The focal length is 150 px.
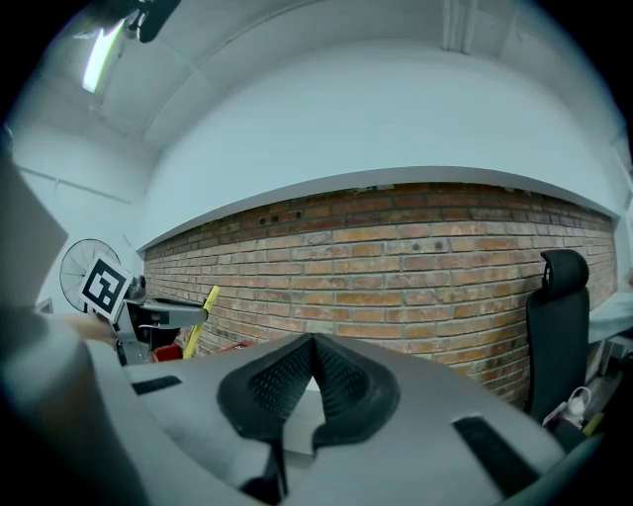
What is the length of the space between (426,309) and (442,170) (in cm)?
44.6

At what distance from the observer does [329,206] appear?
1.844 feet

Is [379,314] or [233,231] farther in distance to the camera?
[233,231]

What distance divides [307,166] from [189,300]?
1102mm

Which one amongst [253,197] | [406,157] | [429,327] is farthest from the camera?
[253,197]

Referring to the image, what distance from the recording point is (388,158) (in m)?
0.376

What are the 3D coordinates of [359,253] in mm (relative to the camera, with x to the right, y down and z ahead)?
(146, -4, 508)

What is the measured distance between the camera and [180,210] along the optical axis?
0.733 metres

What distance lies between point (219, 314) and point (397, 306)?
85.3cm

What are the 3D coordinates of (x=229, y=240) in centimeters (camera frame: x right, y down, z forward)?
(-46.2, -7.4, 72.1)

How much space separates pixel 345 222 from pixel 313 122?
42.8 cm

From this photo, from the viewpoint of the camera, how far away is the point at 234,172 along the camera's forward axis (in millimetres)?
577

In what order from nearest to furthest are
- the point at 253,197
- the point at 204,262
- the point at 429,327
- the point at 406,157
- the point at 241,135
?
the point at 406,157 → the point at 429,327 → the point at 253,197 → the point at 241,135 → the point at 204,262

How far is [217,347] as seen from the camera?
2.251 feet

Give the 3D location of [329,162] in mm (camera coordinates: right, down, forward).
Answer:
(40, -296, 435)

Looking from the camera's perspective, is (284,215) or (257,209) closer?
(284,215)

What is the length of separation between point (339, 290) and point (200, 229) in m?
0.962

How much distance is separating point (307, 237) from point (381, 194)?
1.064ft

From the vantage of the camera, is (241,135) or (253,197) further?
(241,135)

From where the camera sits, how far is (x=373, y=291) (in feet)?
1.572

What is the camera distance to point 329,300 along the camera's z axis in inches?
20.61

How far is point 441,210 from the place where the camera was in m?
0.424

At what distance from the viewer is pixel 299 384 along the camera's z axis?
0.082m
